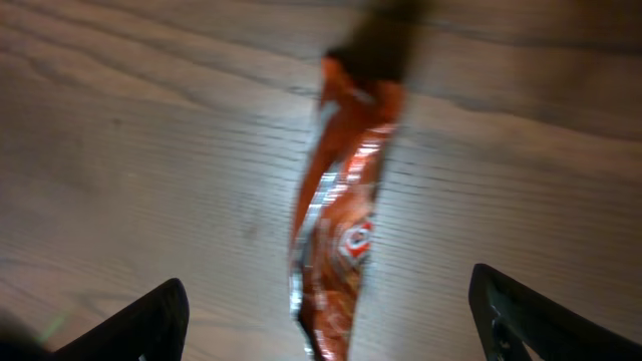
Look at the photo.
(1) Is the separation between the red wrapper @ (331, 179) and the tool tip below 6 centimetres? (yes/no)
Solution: Yes
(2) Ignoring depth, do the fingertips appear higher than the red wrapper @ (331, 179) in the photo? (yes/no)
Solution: No
